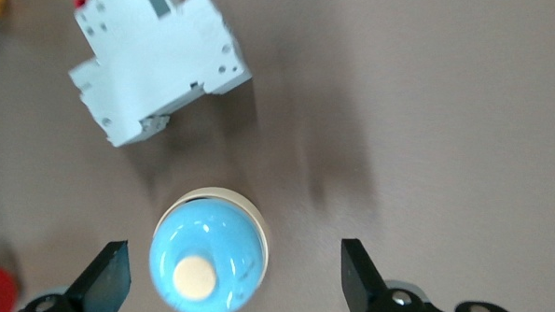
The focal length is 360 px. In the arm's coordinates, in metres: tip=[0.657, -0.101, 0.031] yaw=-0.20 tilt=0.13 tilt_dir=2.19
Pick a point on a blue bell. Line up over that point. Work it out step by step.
Blue bell: pixel (206, 264)
Spot straight below the gripper: (237, 239)
Offset right in the image ≈ -0.014 m
Offset up in the image ≈ -0.009 m
Image right, in the arm's axes = (cos(yaw), sin(yaw)) = (cos(-0.20), sin(-0.20)) = (0.980, -0.199)
Image up, in the arm's axes = (-sin(yaw), cos(yaw)) = (0.199, 0.980)
Move = offset right × image right + offset up × image up = -0.014 × (0.980, -0.199) + (-0.009) × (0.199, 0.980) = (-0.016, -0.006) m
Goal = tip + move = (0.657, -0.101) + (-0.016, -0.006) = (0.641, -0.107) m
Length of the move = √((-0.016)² + (-0.006)²) = 0.017 m
Already lined up (within 0.02 m)? 0.017 < 0.02, so yes
